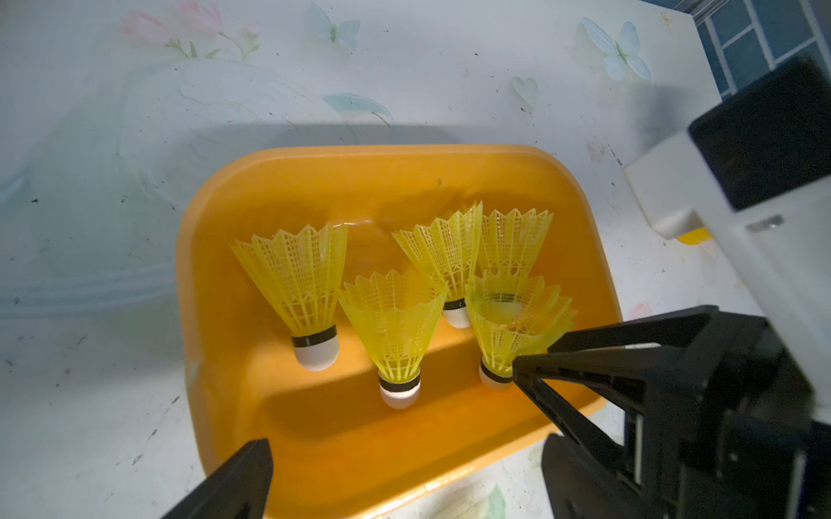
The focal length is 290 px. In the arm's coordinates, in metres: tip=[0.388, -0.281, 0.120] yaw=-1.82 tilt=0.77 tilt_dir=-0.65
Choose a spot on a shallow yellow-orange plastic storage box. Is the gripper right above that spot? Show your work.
Shallow yellow-orange plastic storage box: pixel (362, 456)
Going straight down, the gripper lands at: (350, 395)
Gap right in the picture ≈ 0.004 m
Gap up in the picture ≈ -0.029 m
Picture right, in the arm's axes = (cos(yaw), sin(yaw)) = (cos(-1.82), sin(-1.82)) = (-0.247, -0.969)
Picture up, in the arm's axes = (-sin(yaw), cos(yaw)) = (0.969, -0.247)
Move = gap right · picture right + gap up · picture up = 0.004 · (-0.247, -0.969) + (-0.029) · (0.969, -0.247) = (-0.029, 0.003) m
Target = tip + move = (0.388, -0.281) + (-0.029, 0.003) = (0.359, -0.278) m
Length of the move = √((-0.029)² + 0.003²) = 0.029 m
Lined up (within 0.02 m)? 0.029 ≥ 0.02, so no
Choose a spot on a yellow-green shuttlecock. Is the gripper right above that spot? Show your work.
Yellow-green shuttlecock: pixel (439, 245)
Going straight down, the gripper lands at: (350, 395)
Gap right in the picture ≈ 0.043 m
Gap up in the picture ≈ 0.086 m
Picture right, in the arm's axes = (cos(yaw), sin(yaw)) = (cos(-1.82), sin(-1.82)) = (-0.247, -0.969)
Picture up, in the arm's axes = (-sin(yaw), cos(yaw)) = (0.969, -0.247)
Move = gap right · picture right + gap up · picture up = 0.043 · (-0.247, -0.969) + 0.086 · (0.969, -0.247) = (0.073, -0.063) m
Target = tip + move = (0.388, -0.281) + (0.073, -0.063) = (0.461, -0.344) m
Length of the move = √(0.073² + (-0.063)²) = 0.096 m
Lined up (within 0.02 m)? 0.096 ≥ 0.02, so no
